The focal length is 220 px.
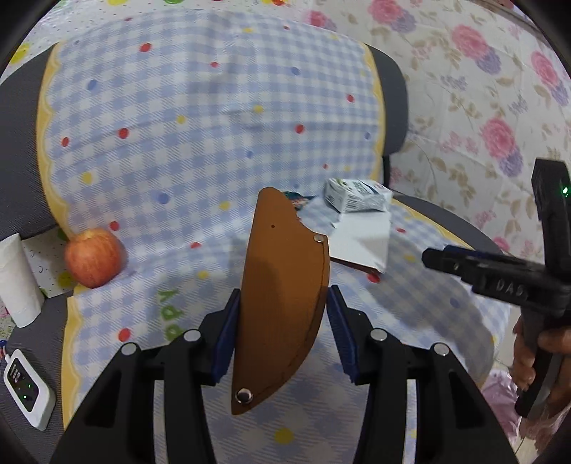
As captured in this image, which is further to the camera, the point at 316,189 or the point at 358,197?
the point at 316,189

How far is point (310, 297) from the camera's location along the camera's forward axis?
117 millimetres

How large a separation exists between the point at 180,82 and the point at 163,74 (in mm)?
25

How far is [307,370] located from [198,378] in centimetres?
9.8

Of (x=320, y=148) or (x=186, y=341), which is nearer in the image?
(x=186, y=341)

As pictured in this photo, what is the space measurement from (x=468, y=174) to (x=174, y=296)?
0.683m

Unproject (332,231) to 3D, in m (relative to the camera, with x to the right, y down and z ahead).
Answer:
(0.066, -0.013, 0.300)

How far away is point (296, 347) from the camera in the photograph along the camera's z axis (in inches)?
3.85

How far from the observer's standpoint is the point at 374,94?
34.1 centimetres

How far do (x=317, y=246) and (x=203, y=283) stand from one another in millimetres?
127

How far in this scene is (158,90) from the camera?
176mm

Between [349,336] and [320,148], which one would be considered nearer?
[349,336]

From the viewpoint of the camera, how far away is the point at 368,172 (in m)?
0.427

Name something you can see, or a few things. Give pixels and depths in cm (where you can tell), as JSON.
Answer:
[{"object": "wrapper", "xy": [298, 200]}, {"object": "checked cloth", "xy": [178, 161], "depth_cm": 23.2}, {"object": "pink bag", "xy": [500, 393]}, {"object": "white paper roll", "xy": [18, 275]}, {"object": "red apple", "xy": [94, 257]}]

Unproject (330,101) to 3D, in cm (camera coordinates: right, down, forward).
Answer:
(7.6, -23.3, 30.9)

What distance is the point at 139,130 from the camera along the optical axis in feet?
0.609

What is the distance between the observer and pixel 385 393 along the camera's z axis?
0.048m

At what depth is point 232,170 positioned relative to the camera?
0.286 m
